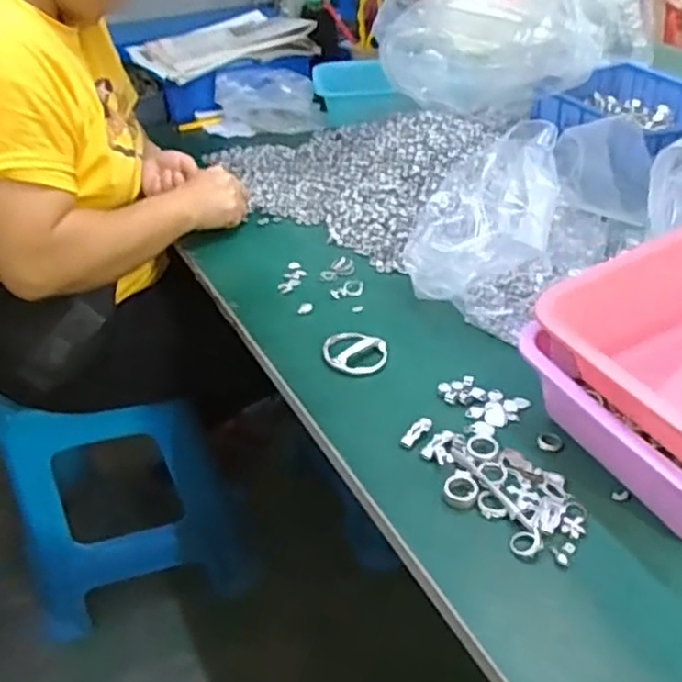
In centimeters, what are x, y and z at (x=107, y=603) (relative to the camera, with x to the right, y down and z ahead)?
(-40.4, 45.5, 119.3)

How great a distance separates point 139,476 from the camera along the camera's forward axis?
1532mm

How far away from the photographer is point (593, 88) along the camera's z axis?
115.1 centimetres

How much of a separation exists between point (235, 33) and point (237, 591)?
3.383ft

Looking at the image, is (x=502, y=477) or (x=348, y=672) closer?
(x=502, y=477)

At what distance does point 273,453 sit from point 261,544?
165 millimetres

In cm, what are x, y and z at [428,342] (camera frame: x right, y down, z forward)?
(8.7, 0.2, 68.2)

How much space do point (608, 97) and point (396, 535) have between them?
93.0cm

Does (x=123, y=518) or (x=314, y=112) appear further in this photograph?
(x=123, y=518)

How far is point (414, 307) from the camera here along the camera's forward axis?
0.733 metres

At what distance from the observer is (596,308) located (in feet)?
1.857

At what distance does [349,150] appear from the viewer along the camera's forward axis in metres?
1.056

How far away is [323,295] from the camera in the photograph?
30.25 inches

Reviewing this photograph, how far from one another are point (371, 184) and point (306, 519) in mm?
649

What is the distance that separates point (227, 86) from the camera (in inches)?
48.35

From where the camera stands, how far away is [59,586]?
119.5 cm

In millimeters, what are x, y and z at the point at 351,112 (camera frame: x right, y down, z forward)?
(17, -383, 1161)

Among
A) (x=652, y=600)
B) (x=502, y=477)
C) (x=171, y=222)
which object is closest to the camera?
(x=652, y=600)

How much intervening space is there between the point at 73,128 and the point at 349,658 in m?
0.954

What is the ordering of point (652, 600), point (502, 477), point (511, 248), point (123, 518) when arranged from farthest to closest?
point (123, 518)
point (511, 248)
point (502, 477)
point (652, 600)

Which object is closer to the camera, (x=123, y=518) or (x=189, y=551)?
(x=189, y=551)

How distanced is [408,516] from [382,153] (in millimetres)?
591

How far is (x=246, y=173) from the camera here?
105.2cm
